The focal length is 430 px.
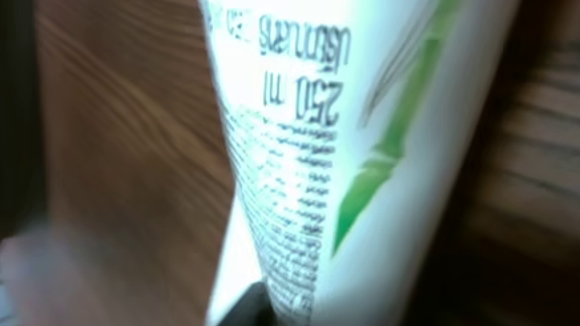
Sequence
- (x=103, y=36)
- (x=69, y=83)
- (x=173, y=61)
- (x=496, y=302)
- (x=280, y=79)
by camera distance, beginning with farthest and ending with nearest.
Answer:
(x=69, y=83) → (x=103, y=36) → (x=173, y=61) → (x=496, y=302) → (x=280, y=79)

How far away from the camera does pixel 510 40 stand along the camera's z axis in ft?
0.240

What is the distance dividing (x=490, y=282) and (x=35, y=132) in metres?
0.340

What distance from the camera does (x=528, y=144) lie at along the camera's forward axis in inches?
2.91

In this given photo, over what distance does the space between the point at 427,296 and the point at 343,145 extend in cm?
5.2

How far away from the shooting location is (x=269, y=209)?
0.073 meters

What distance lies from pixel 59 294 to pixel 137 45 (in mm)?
274

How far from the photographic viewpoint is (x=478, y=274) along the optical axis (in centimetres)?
8.6

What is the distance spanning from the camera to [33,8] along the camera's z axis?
0.294 meters

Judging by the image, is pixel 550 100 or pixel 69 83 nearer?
pixel 550 100

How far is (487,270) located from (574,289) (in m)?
0.016

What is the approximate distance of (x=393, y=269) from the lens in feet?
0.242

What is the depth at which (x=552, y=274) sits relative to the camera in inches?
2.94

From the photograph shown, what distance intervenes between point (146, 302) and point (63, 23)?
163 mm

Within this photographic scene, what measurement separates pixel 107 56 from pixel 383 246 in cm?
18.7

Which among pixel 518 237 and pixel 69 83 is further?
pixel 69 83

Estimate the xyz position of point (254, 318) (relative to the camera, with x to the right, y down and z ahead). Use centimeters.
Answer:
(-0.6, 2.9, 8.1)

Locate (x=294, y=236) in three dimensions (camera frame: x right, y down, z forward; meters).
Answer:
(0.001, 0.012, 0.072)

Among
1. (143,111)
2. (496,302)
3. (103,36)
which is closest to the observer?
(496,302)

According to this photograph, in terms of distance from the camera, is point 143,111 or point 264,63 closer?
point 264,63

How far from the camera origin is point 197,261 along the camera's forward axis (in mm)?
177

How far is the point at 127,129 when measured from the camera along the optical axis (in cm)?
20.8

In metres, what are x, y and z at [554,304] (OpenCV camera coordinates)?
(0.048, 0.026, 0.075)
